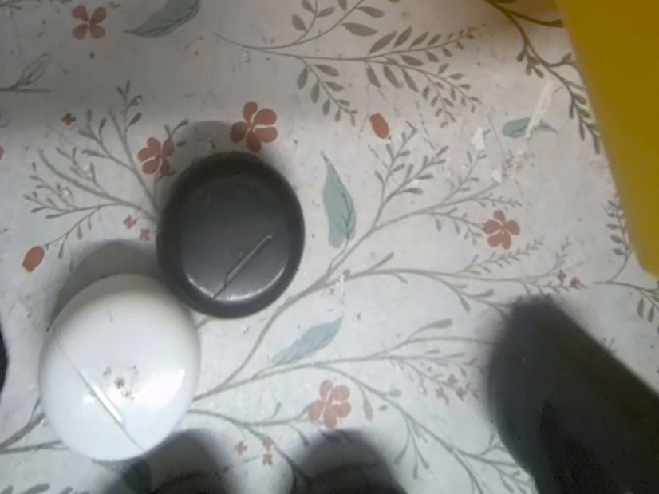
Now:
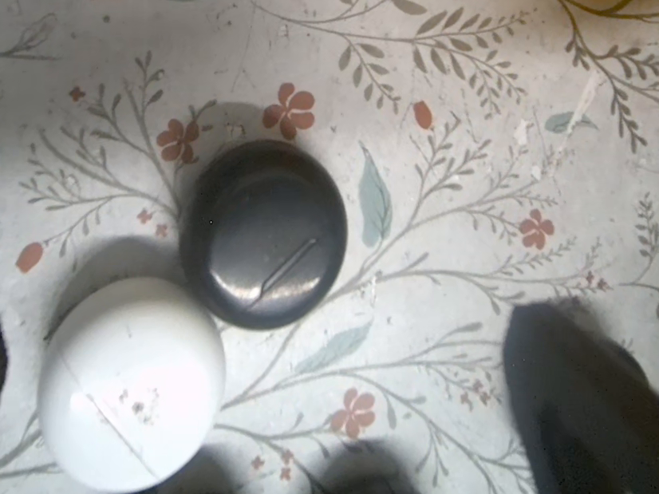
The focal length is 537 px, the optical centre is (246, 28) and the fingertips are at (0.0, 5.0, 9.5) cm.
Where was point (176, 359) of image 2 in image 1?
[152, 342]
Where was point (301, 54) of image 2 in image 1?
[262, 76]
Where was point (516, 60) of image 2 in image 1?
[468, 71]
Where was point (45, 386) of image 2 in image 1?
[44, 369]
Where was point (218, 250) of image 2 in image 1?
[186, 248]
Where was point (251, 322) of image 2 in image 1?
[218, 310]
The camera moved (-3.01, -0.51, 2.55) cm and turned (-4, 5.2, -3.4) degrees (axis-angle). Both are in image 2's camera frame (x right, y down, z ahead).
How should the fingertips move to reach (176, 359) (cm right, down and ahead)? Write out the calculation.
Match in image 1: (152, 342)
Lens distortion: small
Corrected for the turn = (152, 342) rotated by (4, -5.2, 3.4) degrees = (88, 292)
Disparity in x = 88 - 176 = -88 px
Pixels from centre = 88 - 246 = -158 px
Depth = (focal length * move right - pixels from centre * move ahead) / disparity = (537 * (-3.01) - (-158) * 2.55) / (-88) = (-1616.37 - (-402.9)) / (-88) = -1213.47 / (-88) = 13.8 cm
Right of the camera ~ -1.8 cm
Down from the camera ~ 7.9 cm
Offset = (right, down, depth) - fingertips = (-1.8, 7.9, 13.8) - (0.0, 5.0, 9.5) = (-1.8, 2.9, 4.3) cm
Would the fingertips close on that exact spot? no
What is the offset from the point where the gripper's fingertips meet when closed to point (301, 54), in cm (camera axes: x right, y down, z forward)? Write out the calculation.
Match in image 1: (262, 76)
Lens distortion: small
Corrected for the turn = (262, 76) rotated by (4, -5.2, 3.4) degrees = (211, 38)
Disparity in x = 211 - 301 = -90 px
Pixels from centre = 211 - 246 = -35 px
Depth = (focal length * move right - pixels from centre * move ahead) / disparity = (537 * (-3.01) - (-35) * 2.55) / (-90) = (-1616.37 - (-89.25)) / (-90) = -1527.12 / (-90) = 17.0 cm
Right of the camera = (x - centre x) * depth / focal length = (301 - 246) * 17.0 / 537 = 1.7 cm
Down from the camera = (y - centre y) * depth / focal length = (54 - 28) * 17.0 / 537 = 0.8 cm
Offset = (right, down, depth) - fingertips = (1.7, 0.8, 17.0) - (0.0, 5.0, 9.5) = (1.7, -4.2, 7.5) cm
Would the fingertips close on that exact spot? no
